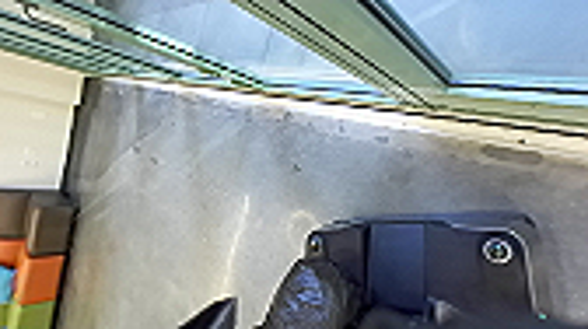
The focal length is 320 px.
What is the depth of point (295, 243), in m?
1.480
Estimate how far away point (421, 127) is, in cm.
116.4
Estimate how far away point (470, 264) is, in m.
0.786
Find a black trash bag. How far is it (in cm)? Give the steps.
Location: (316, 299)
Opposite edges: (278, 294), (358, 294)
Span in pixels = 358 - 278 = 80 px
Actual span ≈ 22.2 cm
Distance from the camera = focal length · actual span / span in pixels = 320 · 22.2 / 80 = 88.8 cm
